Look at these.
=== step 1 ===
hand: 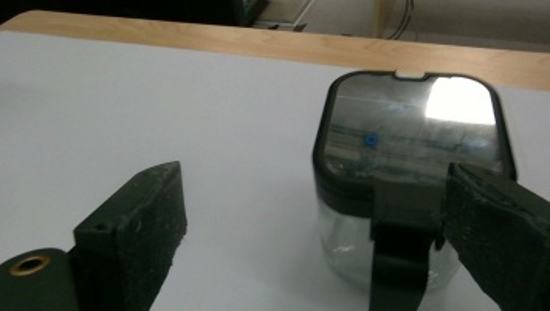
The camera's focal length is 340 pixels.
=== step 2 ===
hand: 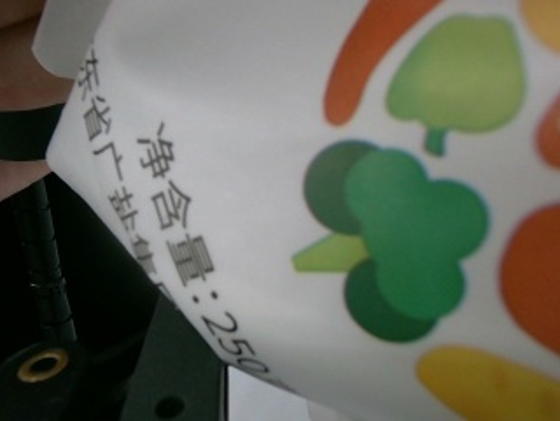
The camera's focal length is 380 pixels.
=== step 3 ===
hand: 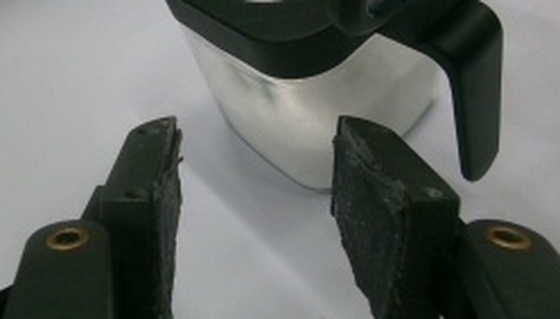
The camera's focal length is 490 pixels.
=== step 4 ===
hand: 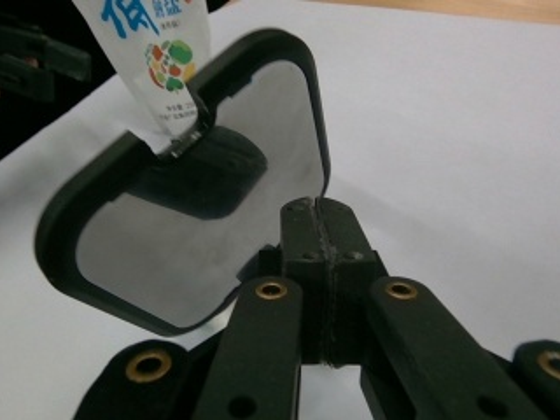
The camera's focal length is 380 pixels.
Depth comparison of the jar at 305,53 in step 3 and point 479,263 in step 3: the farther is the jar at 305,53 in step 3.
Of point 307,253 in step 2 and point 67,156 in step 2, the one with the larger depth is point 67,156 in step 2.
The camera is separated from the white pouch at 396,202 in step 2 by 6 cm.
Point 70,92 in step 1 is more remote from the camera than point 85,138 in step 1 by 5 cm.
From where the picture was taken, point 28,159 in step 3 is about 23 cm away.
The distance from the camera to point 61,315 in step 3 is 6 cm.
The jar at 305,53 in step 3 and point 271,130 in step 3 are 5 cm apart.
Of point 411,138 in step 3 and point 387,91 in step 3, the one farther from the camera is point 411,138 in step 3.
